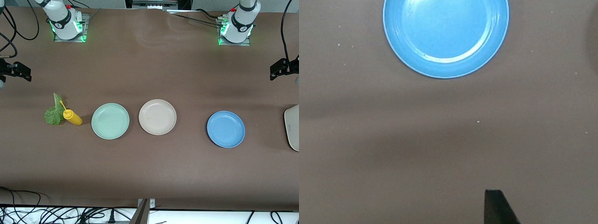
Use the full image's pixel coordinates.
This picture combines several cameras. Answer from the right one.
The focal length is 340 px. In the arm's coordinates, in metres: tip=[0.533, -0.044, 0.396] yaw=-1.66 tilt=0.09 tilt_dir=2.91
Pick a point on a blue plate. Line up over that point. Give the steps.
Blue plate: pixel (446, 14)
Going straight down, the gripper lands at: (405, 63)
Offset right in the picture ≈ 0.068 m
Offset up in the picture ≈ 0.079 m
Picture right, in the arm's axes = (cos(yaw), sin(yaw)) = (cos(-1.66), sin(-1.66)) = (-0.089, -0.996)
Picture up, in the arm's axes = (-sin(yaw), cos(yaw)) = (0.996, -0.089)
Move = offset right × picture right + offset up × picture up = 0.068 × (-0.089, -0.996) + 0.079 × (0.996, -0.089) = (0.073, -0.075) m
Goal = tip + move = (0.533, -0.044) + (0.073, -0.075) = (0.606, -0.119) m
Length of the move = √(0.073² + (-0.075)²) = 0.105 m
Already lined up (within 0.02 m)? 0.105 ≥ 0.02, so no
